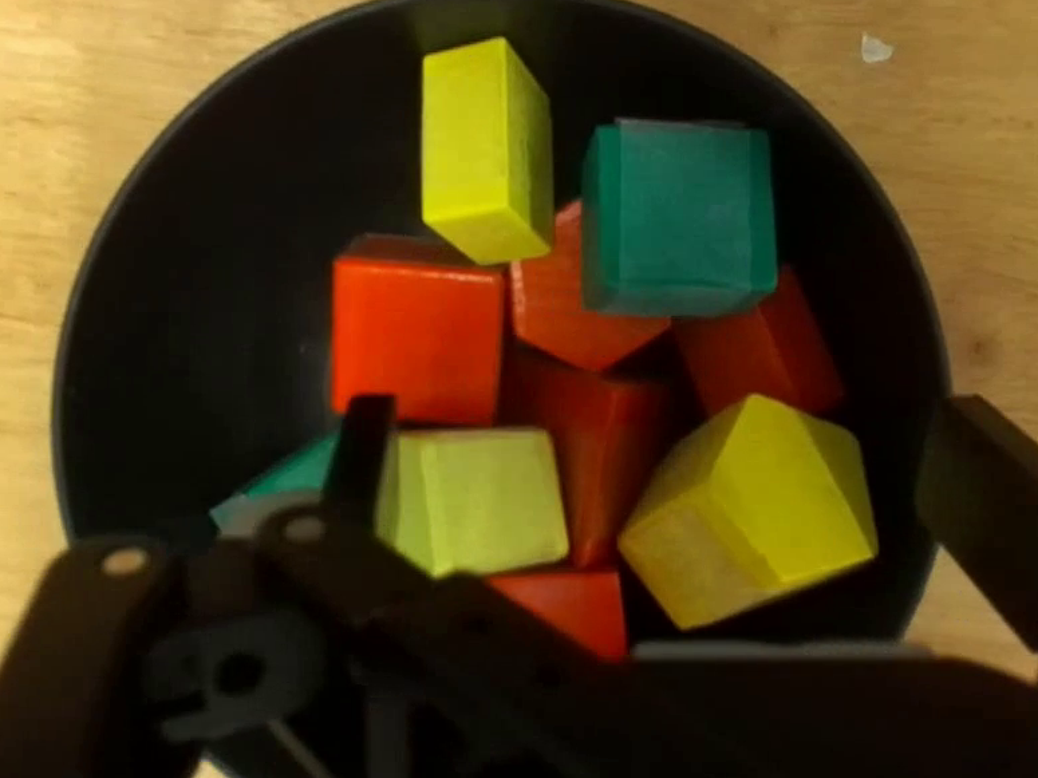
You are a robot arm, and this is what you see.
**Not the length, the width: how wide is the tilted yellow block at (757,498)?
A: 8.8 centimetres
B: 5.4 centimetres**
B

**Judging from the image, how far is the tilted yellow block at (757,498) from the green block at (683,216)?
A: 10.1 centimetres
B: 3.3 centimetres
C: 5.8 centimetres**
C

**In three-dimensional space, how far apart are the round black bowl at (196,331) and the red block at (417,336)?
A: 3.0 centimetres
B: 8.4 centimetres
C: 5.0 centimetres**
C

